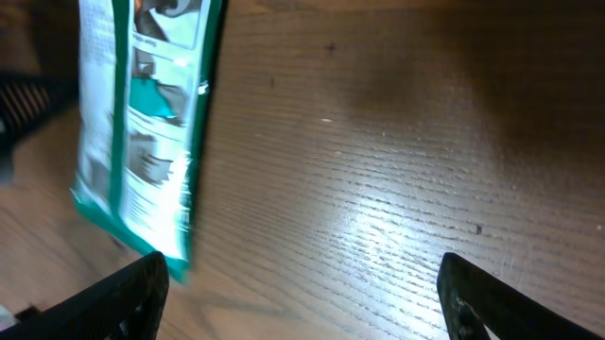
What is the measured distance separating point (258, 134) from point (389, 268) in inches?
4.09

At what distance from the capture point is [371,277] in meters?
0.166

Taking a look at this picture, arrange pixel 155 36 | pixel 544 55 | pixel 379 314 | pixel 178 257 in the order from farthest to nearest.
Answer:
pixel 178 257
pixel 155 36
pixel 379 314
pixel 544 55

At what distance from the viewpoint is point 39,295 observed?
427 mm

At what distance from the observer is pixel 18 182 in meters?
0.375

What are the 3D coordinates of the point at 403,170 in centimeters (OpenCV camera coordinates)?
(4.9, 0.1, 14.5)

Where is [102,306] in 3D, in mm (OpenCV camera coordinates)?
(-48, 34, 74)

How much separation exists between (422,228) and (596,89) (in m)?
0.083

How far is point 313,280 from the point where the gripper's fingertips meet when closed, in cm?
9.7

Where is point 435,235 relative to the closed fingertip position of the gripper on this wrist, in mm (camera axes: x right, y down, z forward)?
(64, -3, 50)

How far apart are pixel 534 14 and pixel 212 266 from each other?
0.231 meters

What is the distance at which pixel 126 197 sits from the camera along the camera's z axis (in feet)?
0.828

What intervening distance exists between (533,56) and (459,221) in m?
0.072

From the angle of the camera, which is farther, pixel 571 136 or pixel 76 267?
pixel 76 267

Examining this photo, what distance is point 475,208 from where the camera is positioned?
0.438 feet

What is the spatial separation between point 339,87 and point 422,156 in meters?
0.051

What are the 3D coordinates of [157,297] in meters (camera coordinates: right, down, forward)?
(-0.047, 0.043, 0.100)

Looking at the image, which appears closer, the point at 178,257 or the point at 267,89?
the point at 267,89

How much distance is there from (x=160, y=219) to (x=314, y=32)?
0.591 feet

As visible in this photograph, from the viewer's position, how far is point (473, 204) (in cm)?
13.4

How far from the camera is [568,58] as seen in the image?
0.109 m

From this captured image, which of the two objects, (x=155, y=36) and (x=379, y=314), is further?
(x=155, y=36)

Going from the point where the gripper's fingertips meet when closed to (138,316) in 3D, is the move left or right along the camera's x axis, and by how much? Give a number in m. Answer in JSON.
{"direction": "left", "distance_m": 0.048}

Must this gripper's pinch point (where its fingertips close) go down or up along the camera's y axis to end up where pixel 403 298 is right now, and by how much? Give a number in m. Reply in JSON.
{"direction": "down", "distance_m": 0.033}

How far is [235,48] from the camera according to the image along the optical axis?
0.176m

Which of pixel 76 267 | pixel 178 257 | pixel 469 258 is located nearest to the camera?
pixel 469 258

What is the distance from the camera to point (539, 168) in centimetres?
11.9
